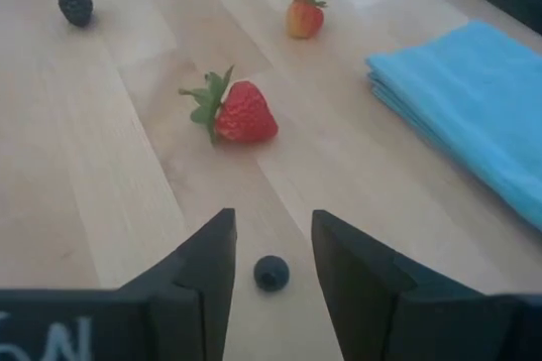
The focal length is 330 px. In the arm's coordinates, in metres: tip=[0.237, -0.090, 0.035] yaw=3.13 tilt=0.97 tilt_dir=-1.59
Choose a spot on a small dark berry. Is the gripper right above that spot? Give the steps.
Small dark berry: pixel (271, 272)
Going straight down, the gripper lands at: (264, 274)
Offset right in the picture ≈ 0.002 m
Offset up in the picture ≈ 0.000 m
Picture right, in the arm's axes = (cos(yaw), sin(yaw)) = (cos(3.13), sin(3.13)) = (-1.000, 0.012)
Picture up, in the arm's axes = (-sin(yaw), cos(yaw)) = (-0.012, -1.000)
Move = offset right × picture right + offset up × picture up = 0.002 × (-1.000, 0.012) + 0.000 × (-0.012, -1.000) = (-0.002, 0.000) m
Goal = tip + move = (0.237, -0.090) + (-0.002, 0.000) = (0.235, -0.090) m
Distance to move = √((-0.002)² + 0.000²) = 0.002 m
Lined up (within 0.02 m)? 0.002 < 0.02, so yes
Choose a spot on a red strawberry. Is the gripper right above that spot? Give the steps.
Red strawberry: pixel (236, 112)
Going straight down, the gripper lands at: (264, 274)
Offset right in the picture ≈ -0.013 m
Offset up in the picture ≈ 0.072 m
Picture right, in the arm's axes = (cos(yaw), sin(yaw)) = (cos(3.13), sin(3.13)) = (-1.000, 0.012)
Picture up, in the arm's axes = (-sin(yaw), cos(yaw)) = (-0.012, -1.000)
Move = offset right × picture right + offset up × picture up = -0.013 × (-1.000, 0.012) + 0.072 × (-0.012, -1.000) = (0.012, -0.072) m
Goal = tip + move = (0.237, -0.090) + (0.012, -0.072) = (0.249, -0.162) m
Distance to move = √(0.012² + (-0.072)²) = 0.073 m
Lined up (within 0.02 m)? 0.073 ≥ 0.02, so no
